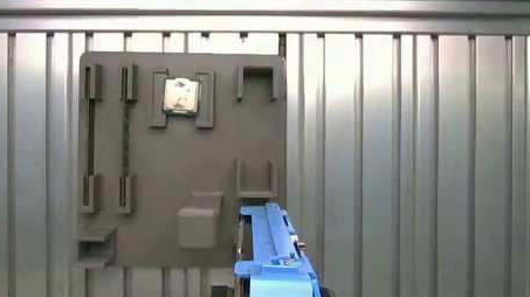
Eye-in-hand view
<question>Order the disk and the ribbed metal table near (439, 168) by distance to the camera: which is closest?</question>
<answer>the disk</answer>
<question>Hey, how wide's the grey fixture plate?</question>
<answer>about 205 mm</answer>
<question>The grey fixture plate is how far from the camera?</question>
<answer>about 466 mm</answer>
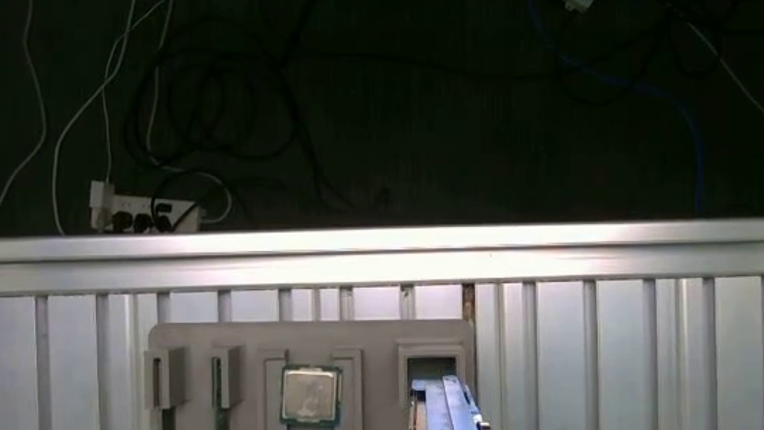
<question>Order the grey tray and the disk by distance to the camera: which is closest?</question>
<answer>the disk</answer>
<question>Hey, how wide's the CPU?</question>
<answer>about 35 mm</answer>
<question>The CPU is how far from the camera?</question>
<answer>about 341 mm</answer>
